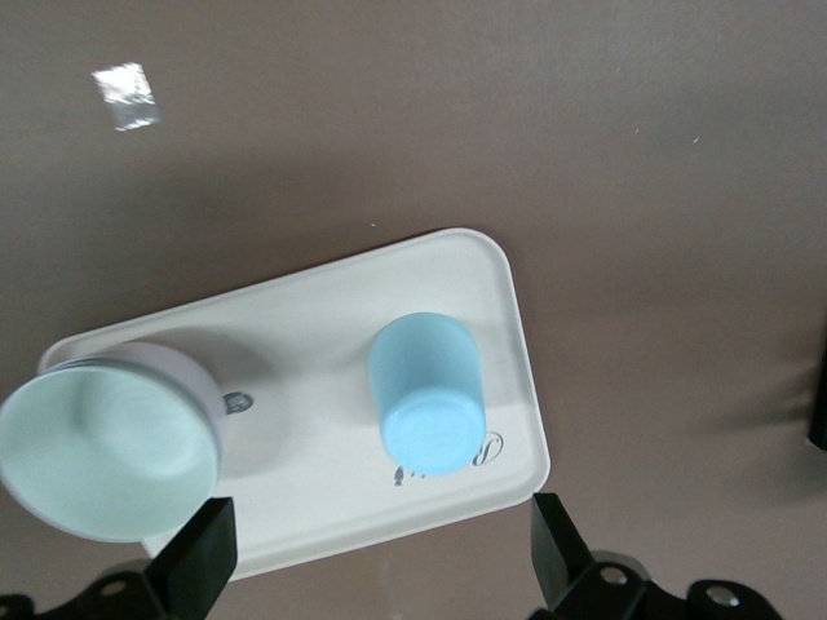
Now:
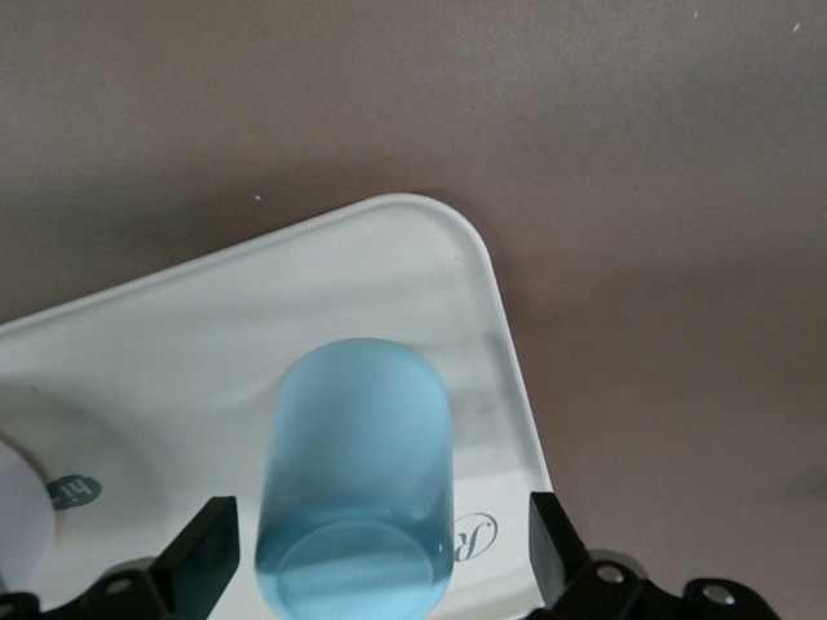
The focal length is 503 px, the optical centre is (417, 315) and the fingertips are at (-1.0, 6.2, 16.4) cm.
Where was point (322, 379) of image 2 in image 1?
[404, 333]
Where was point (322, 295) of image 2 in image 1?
[405, 285]
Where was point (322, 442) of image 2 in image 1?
[409, 362]
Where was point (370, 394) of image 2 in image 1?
[437, 342]
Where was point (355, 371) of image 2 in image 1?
[426, 329]
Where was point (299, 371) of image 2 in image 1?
[388, 330]
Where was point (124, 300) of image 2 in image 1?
[287, 284]
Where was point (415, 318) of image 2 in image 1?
[461, 302]
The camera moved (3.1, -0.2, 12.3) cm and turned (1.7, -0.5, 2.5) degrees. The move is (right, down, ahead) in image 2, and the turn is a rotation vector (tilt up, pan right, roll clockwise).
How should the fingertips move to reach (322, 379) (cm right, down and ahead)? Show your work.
Match in image 1: (404, 333)
Lens distortion: small
Corrected for the turn = (404, 333) rotated by (-1.7, 0.5, -2.5) degrees = (409, 348)
Disparity in x = 409 - 322 = 87 px
Pixels from centre = 409 - 417 = -8 px
Depth = (focal length × move right - pixels from centre × move ahead) / disparity = (503 × 3.1 - (-8) × 12.3) / 87 = (1559.3 - (-98.4)) / 87 = 1657.7 / 87 = 19.1 cm
Right of the camera = (x - centre x) × depth / focal length = (322 - 417) × 19.1 / 503 = -3.6 cm
Down from the camera = (y - centre y) × depth / focal length = (379 - 315) × 19.1 / 503 = 2.4 cm
Offset = (right, down, depth) - fingertips = (-3.6, 2.4, 19.1) - (-1.0, 6.2, 16.4) = (-2.6, -3.8, 2.7) cm
Would the fingertips close on that exact spot? no
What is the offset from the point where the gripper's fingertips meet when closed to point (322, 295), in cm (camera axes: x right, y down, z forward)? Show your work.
Match in image 1: (405, 285)
Lens distortion: small
Corrected for the turn = (405, 285) rotated by (-1.7, 0.5, -2.5) degrees = (408, 300)
Disparity in x = 408 - 322 = 86 px
Pixels from centre = 408 - 417 = -9 px
Depth = (focal length × move right - pixels from centre × move ahead) / disparity = (503 × 3.1 - (-9) × 12.3) / 86 = (1559.3 - (-110.7)) / 86 = 1670 / 86 = 19.4 cm
Right of the camera = (x - centre x) × depth / focal length = (322 - 417) × 19.4 / 503 = -3.7 cm
Down from the camera = (y - centre y) × depth / focal length = (295 - 315) × 19.4 / 503 = -0.8 cm
Offset = (right, down, depth) - fingertips = (-3.7, -0.8, 19.4) - (-1.0, 6.2, 16.4) = (-2.7, -7.0, 3.0) cm
Would the fingertips close on that exact spot? no
